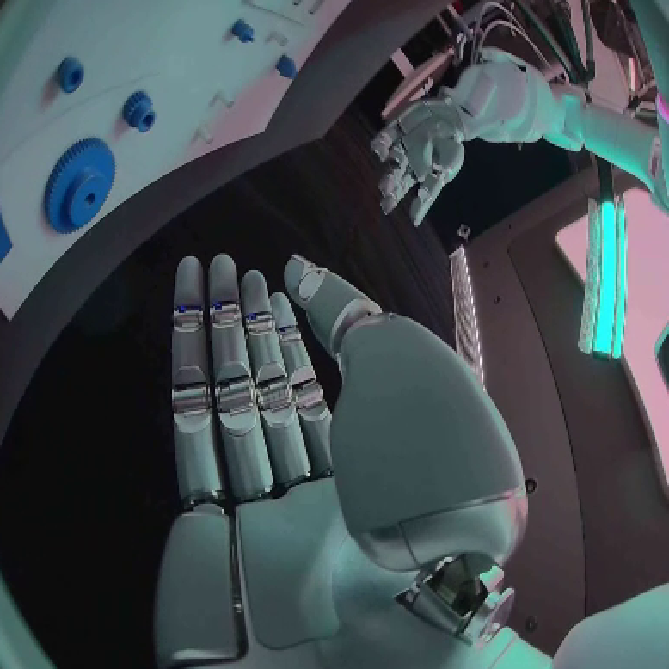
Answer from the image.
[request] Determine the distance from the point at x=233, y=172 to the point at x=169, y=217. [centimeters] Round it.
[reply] 15 centimeters.
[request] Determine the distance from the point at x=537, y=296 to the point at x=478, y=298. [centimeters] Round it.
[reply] 60 centimeters.
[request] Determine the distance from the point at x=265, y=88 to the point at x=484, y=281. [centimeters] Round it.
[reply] 249 centimeters.
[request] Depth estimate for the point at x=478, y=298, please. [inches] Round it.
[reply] 80 inches.
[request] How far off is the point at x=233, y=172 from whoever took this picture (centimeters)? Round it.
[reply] 38 centimeters.
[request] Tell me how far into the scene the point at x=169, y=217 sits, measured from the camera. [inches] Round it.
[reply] 11 inches.
